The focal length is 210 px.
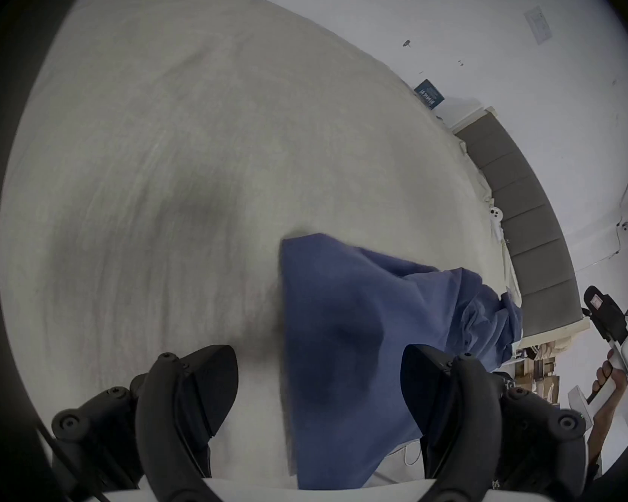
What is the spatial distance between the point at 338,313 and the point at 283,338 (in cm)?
4.1

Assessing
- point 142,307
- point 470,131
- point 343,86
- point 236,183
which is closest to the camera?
point 142,307

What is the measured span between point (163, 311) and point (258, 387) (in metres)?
0.06

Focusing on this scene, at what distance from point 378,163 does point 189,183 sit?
210mm

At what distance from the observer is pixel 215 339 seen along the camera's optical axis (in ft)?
0.30

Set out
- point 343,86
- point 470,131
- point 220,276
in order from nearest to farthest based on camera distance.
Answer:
point 220,276
point 343,86
point 470,131

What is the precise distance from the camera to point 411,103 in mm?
527

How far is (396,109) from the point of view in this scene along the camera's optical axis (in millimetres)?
383

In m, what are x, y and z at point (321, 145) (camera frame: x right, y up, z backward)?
(0.006, 0.099, -0.184)

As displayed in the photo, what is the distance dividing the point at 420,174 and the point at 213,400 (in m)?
0.38

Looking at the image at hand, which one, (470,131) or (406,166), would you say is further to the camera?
(470,131)

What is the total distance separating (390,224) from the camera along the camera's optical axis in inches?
8.22

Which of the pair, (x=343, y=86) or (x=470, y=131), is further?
(x=470, y=131)

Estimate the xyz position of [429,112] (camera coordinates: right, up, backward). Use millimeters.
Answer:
(533, 647, -754)

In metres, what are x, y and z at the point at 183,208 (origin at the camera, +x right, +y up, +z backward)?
(-0.072, 0.023, -0.102)

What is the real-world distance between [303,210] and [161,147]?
0.11 meters

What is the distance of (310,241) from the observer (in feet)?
0.45

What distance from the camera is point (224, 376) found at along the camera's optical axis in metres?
0.08

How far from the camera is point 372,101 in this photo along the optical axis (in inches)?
12.39

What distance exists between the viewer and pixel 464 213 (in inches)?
16.20

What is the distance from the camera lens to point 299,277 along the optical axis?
0.418 ft

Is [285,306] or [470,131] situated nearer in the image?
[285,306]

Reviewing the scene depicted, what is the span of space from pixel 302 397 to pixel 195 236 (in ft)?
0.35
